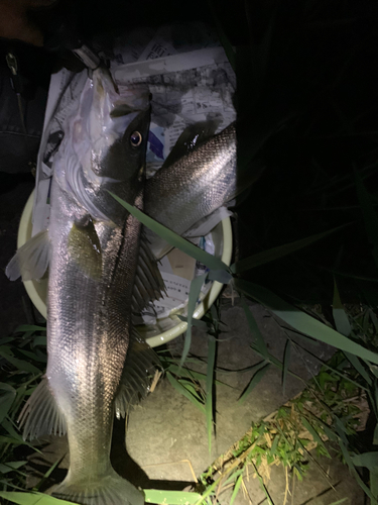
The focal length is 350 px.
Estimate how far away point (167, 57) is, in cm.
50.9
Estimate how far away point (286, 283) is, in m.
0.541
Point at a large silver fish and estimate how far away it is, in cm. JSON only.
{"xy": [196, 181], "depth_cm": 47.5}
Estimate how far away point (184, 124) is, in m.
0.530
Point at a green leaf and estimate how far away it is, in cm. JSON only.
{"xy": [173, 237], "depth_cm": 37.1}
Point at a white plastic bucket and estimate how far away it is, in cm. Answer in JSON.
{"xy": [162, 325], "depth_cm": 51.1}
